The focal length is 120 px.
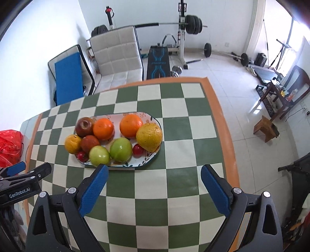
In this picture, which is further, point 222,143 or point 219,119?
point 219,119

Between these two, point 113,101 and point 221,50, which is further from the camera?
point 221,50

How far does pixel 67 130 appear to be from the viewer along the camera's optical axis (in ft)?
1.255

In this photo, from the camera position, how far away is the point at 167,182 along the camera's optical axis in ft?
0.918

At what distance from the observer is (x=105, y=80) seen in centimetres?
96.6

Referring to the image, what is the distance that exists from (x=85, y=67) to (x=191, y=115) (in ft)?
3.474

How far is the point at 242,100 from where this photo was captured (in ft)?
4.185

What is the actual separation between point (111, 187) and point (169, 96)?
342 mm

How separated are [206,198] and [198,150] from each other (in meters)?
0.135

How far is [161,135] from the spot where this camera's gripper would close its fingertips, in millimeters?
149

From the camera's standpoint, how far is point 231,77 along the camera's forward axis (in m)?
1.500

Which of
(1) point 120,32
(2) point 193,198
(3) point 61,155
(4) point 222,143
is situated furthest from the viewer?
(1) point 120,32

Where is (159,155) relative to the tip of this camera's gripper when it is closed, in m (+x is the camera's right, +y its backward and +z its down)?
(0.015, -0.184, 0.028)

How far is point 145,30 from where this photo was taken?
1.440 meters

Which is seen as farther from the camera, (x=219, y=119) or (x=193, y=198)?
(x=219, y=119)

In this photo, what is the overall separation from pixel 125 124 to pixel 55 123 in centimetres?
39.1

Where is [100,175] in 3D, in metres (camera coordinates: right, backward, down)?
(-0.050, -0.099, 0.042)

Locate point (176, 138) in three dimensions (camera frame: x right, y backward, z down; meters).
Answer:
(0.065, -0.330, 0.020)

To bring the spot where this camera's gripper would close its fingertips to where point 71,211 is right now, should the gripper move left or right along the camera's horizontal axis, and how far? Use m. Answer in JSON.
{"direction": "left", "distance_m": 0.052}

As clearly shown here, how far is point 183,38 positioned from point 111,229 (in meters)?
2.132

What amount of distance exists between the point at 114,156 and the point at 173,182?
0.518ft

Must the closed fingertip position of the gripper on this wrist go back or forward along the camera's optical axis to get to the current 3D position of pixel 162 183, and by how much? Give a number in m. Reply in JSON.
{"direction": "forward", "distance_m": 0.151}

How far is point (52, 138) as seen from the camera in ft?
1.223

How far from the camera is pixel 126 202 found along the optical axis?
0.263m

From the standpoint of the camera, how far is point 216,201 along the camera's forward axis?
0.075 meters

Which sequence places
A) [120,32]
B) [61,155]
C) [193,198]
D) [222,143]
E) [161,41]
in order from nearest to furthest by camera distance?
[193,198], [222,143], [61,155], [120,32], [161,41]

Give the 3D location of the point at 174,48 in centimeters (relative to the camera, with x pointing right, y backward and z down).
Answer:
(35.3, -167.2, -142.6)
